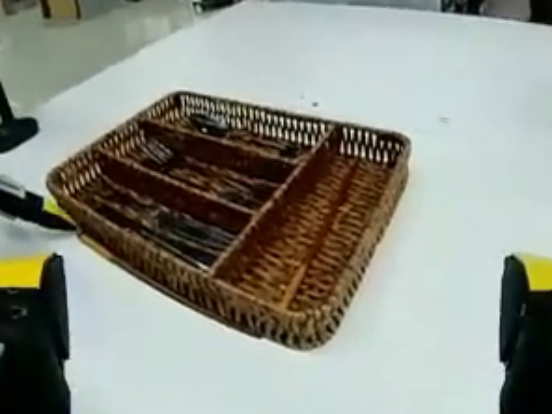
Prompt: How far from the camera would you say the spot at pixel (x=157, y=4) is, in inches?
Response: About 180.4 in

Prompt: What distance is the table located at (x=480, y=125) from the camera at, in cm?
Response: About 49.1 cm

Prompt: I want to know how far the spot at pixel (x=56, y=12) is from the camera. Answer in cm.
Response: About 439.0 cm

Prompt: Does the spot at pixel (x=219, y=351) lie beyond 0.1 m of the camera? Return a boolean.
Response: True

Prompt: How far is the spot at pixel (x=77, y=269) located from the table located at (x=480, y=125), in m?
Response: About 0.532 m

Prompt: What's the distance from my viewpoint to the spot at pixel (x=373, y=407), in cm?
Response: About 25.5 cm

